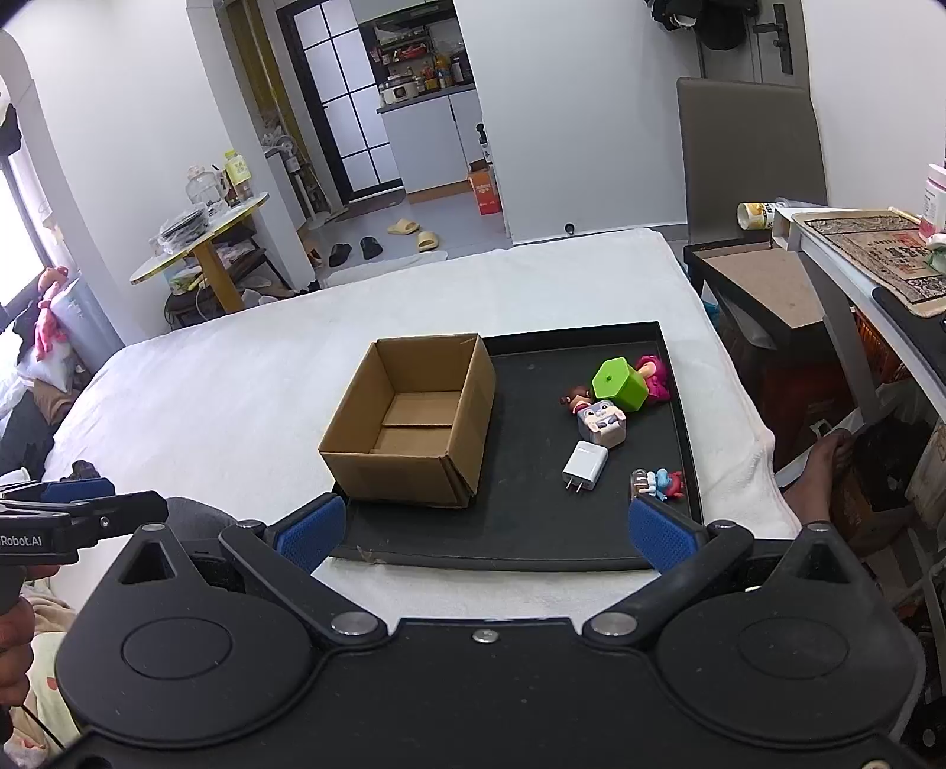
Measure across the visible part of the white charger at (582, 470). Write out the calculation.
True size ≈ 5.5 cm
Endpoints: (574, 489), (594, 444)
Apparent size = sqrt((594 - 574)^2 + (489 - 444)^2) = 49 px
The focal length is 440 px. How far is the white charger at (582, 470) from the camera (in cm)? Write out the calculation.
Depth = focal length * true size / apparent size = 440 * 5.5 / 49 = 49.4 cm
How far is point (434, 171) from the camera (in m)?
2.757
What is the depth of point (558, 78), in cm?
139.1
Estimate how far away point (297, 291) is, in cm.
205.2
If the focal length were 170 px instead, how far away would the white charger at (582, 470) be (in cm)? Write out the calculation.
Depth = focal length * true size / apparent size = 170 * 5.5 / 49 = 19.1 cm
